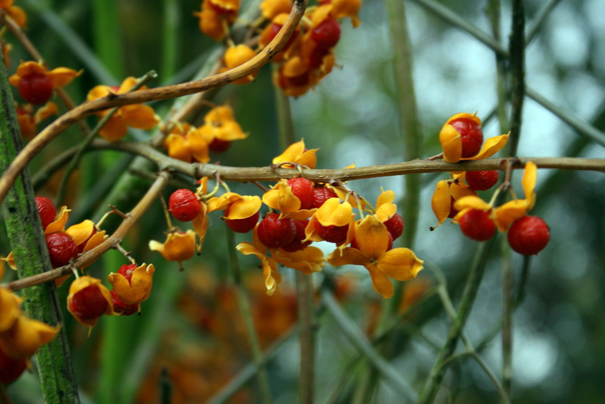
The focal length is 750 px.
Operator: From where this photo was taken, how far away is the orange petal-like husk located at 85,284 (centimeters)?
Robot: about 12.8 cm
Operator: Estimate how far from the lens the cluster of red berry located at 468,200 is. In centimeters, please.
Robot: about 12.6 cm
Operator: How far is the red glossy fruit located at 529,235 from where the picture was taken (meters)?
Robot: about 0.131 m
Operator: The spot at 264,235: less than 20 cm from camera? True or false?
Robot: true
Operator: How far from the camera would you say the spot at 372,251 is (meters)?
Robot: about 0.136 m
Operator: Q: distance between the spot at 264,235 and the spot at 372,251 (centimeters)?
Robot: about 2.2 cm
